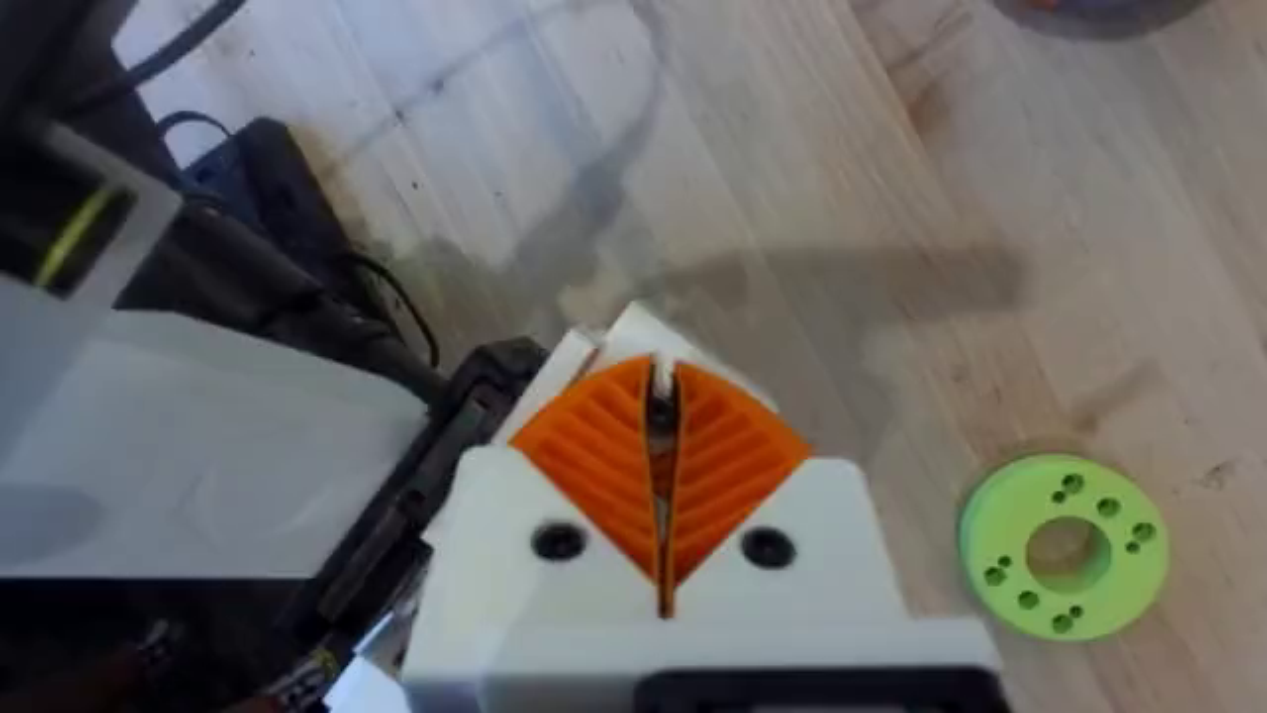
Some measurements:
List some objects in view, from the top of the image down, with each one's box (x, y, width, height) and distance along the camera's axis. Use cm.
1. green plastic ring: [958, 454, 212, 188], 33.9 cm
2. dark round object: [533, 523, 53, 39], 9.6 cm
3. dark round object: [740, 527, 56, 41], 9.6 cm

